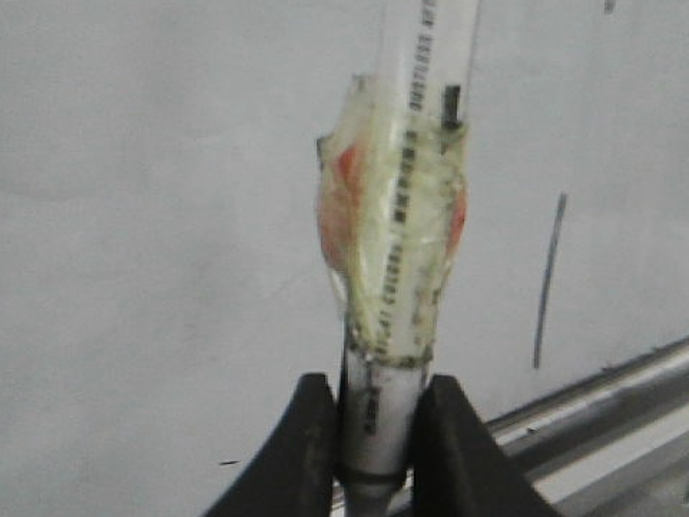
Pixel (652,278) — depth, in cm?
29.9 cm

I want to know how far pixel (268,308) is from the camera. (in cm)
19.7 cm

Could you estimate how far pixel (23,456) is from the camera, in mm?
176 mm

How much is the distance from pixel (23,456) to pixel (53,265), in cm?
4.8 cm

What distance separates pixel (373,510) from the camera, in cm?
11.5 cm

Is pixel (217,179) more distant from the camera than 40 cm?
no

